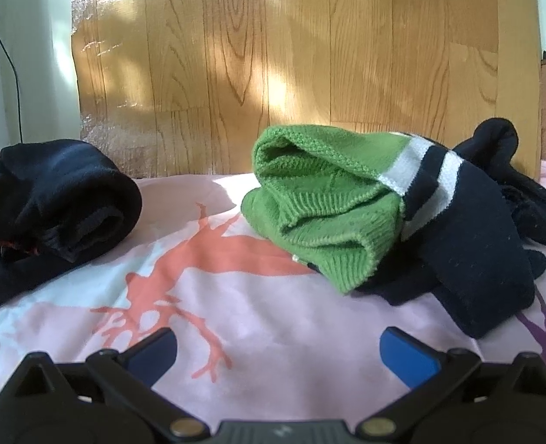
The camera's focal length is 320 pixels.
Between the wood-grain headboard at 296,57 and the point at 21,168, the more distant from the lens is the wood-grain headboard at 296,57.
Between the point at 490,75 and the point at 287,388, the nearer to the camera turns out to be the point at 287,388.
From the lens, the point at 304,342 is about 17.6 cm away.
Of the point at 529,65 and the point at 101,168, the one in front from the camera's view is the point at 101,168.
